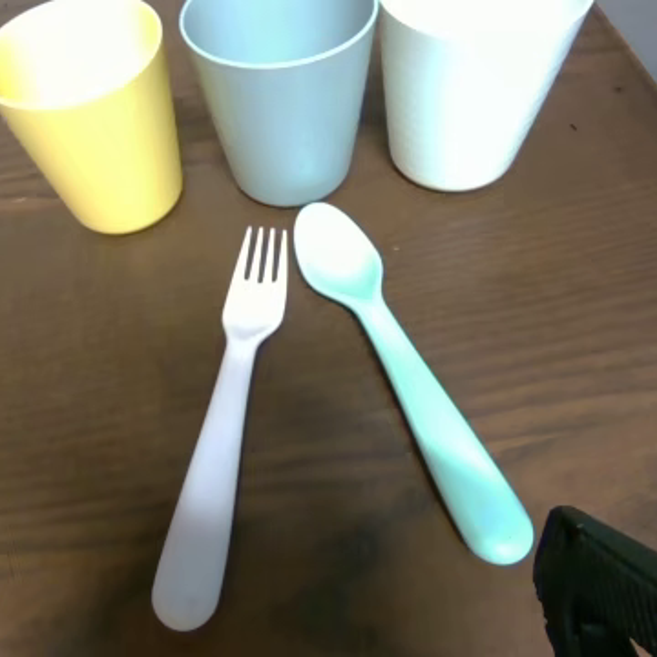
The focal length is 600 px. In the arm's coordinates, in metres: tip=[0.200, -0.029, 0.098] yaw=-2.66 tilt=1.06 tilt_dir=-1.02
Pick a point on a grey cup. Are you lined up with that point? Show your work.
Grey cup: pixel (280, 48)
Going straight down, the gripper lands at: (285, 632)
Error right in the picture: about 0.010 m
Error up in the picture: about 0.236 m
Picture right, in the arm's axes = (cos(yaw), sin(yaw)) = (cos(-2.66), sin(-2.66)) = (-0.886, -0.463)
Picture up, in the arm's axes = (-sin(yaw), cos(yaw)) = (0.463, -0.886)
Move = error right * picture right + error up * picture up = 0.010 * (-0.886, -0.463) + 0.236 * (0.463, -0.886) = (0.100, -0.214) m
Goal = tip + move = (0.200, -0.029) + (0.100, -0.214) = (0.300, -0.243) m
Distance to move = sqrt(0.100^2 + (-0.214)^2) = 0.236 m
Lined up (within 0.02 m)? 0.236 >= 0.02, so no
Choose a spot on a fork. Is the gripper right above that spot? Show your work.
Fork: pixel (190, 572)
Going straight down, the gripper lands at: (285, 632)
Error right in the picture: about -0.030 m
Error up in the picture: about 0.018 m
Picture right, in the arm's axes = (cos(yaw), sin(yaw)) = (cos(-2.66), sin(-2.66)) = (-0.886, -0.463)
Picture up, in the arm's axes = (-sin(yaw), cos(yaw)) = (0.463, -0.886)
Move = error right * picture right + error up * picture up = -0.030 * (-0.886, -0.463) + 0.018 * (0.463, -0.886) = (0.035, -0.002) m
Goal = tip + move = (0.200, -0.029) + (0.035, -0.002) = (0.235, -0.031) m
Distance to move = sqrt(0.035^2 + (-0.002)^2) = 0.035 m
Lined up (within 0.02 m)? 0.035 >= 0.02, so no
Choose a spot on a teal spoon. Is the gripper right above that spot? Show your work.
Teal spoon: pixel (340, 261)
Going straight down, the gripper lands at: (285, 632)
Error right in the picture: about 0.028 m
Error up in the picture: about 0.141 m
Picture right, in the arm's axes = (cos(yaw), sin(yaw)) = (cos(-2.66), sin(-2.66)) = (-0.886, -0.463)
Picture up, in the arm's axes = (-sin(yaw), cos(yaw)) = (0.463, -0.886)
Move = error right * picture right + error up * picture up = 0.028 * (-0.886, -0.463) + 0.141 * (0.463, -0.886) = (0.040, -0.138) m
Goal = tip + move = (0.200, -0.029) + (0.040, -0.138) = (0.240, -0.167) m
Distance to move = sqrt(0.040^2 + (-0.138)^2) = 0.144 m
Lined up (within 0.02 m)? 0.144 >= 0.02, so no
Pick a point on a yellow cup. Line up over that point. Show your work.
Yellow cup: pixel (72, 66)
Going straight down, the gripper lands at: (285, 632)
Error right in the picture: about -0.084 m
Error up in the picture: about 0.221 m
Picture right, in the arm's axes = (cos(yaw), sin(yaw)) = (cos(-2.66), sin(-2.66)) = (-0.886, -0.463)
Picture up, in the arm's axes = (-sin(yaw), cos(yaw)) = (0.463, -0.886)
Move = error right * picture right + error up * picture up = -0.084 * (-0.886, -0.463) + 0.221 * (0.463, -0.886) = (0.177, -0.157) m
Goal = tip + move = (0.200, -0.029) + (0.177, -0.157) = (0.377, -0.186) m
Distance to move = sqrt(0.177^2 + (-0.157)^2) = 0.237 m
Lined up before moving (within 0.02 m)? 0.237 >= 0.02, so no
